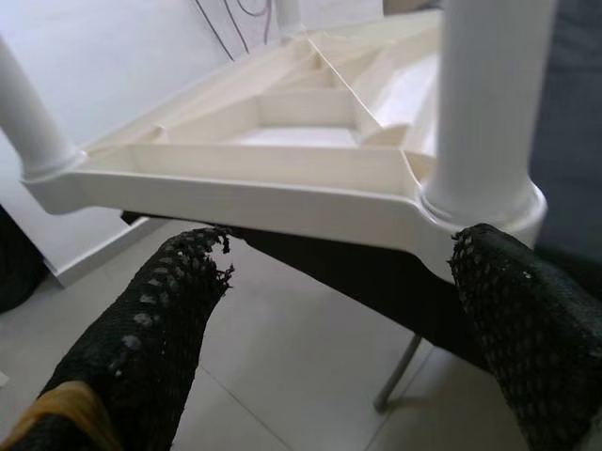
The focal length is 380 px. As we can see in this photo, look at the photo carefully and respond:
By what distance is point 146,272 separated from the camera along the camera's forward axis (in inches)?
3.06

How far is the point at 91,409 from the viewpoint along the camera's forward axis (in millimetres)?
55

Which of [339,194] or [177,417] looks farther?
[339,194]

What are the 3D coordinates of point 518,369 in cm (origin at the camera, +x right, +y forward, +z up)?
(4.2, 7.2, -2.8)

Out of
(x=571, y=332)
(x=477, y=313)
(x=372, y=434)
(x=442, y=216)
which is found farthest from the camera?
(x=372, y=434)

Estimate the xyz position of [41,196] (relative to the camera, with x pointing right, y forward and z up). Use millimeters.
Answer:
(-236, 347, 23)

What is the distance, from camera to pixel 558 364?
0.062 metres

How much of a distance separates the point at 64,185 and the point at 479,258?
36.5cm

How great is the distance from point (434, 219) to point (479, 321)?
102 mm

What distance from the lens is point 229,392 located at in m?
0.947

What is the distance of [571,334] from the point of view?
60mm

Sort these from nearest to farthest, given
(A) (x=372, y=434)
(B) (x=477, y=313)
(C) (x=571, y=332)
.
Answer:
(C) (x=571, y=332) < (B) (x=477, y=313) < (A) (x=372, y=434)

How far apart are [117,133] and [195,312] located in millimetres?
374

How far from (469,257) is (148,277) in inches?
2.86

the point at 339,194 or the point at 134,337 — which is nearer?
the point at 134,337

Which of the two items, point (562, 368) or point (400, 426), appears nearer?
point (562, 368)

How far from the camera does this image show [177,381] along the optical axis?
0.228 ft

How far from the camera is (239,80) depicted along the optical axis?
1.573 feet

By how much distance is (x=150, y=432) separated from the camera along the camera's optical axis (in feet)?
0.203

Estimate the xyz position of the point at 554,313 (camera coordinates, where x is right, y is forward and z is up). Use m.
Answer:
(0.043, 0.064, -0.015)

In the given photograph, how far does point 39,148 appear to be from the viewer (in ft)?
1.097

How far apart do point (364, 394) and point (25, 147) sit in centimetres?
81.6
